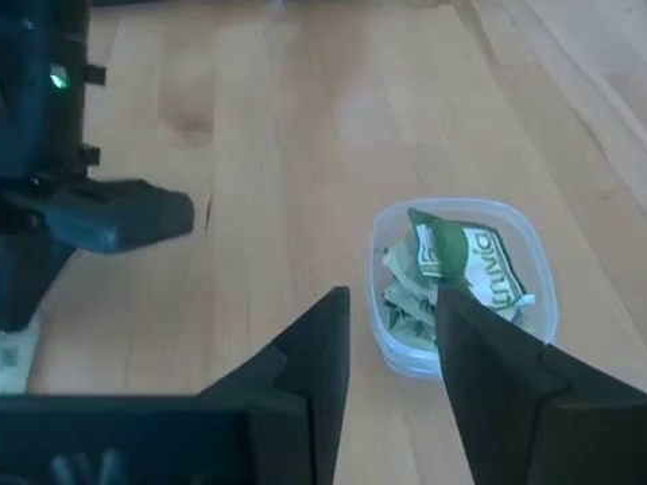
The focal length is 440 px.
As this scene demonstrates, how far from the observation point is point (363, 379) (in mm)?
228

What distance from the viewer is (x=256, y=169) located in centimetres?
31.5

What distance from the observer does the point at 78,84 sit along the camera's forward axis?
19.8 centimetres

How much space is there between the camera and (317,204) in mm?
294

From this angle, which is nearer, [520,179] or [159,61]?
[520,179]

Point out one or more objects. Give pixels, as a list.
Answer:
- clear cup [468,291]

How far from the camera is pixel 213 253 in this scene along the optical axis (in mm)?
277

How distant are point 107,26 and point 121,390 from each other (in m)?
0.362

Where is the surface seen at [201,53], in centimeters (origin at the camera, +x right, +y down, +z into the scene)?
(-10.9, -17.1, 39.7)

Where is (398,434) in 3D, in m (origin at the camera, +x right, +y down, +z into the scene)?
(0.037, 0.095, 0.212)

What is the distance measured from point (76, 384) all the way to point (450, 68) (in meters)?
0.357

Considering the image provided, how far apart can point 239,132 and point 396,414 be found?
23.2 cm

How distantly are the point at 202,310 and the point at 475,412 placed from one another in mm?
203

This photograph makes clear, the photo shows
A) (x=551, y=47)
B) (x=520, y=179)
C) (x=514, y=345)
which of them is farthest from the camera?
(x=551, y=47)

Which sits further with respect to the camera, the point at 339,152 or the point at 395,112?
the point at 395,112

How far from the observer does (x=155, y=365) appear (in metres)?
0.239

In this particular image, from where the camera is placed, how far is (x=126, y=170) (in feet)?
1.054

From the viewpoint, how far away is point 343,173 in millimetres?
309
